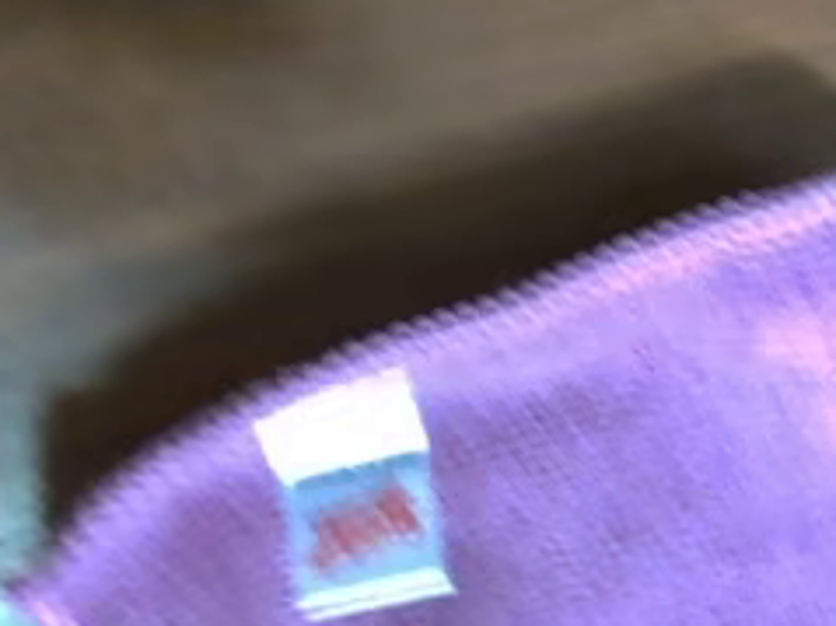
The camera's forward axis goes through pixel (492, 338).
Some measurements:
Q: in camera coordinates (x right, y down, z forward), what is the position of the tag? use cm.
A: [-2.1, 1.4, 15.8]
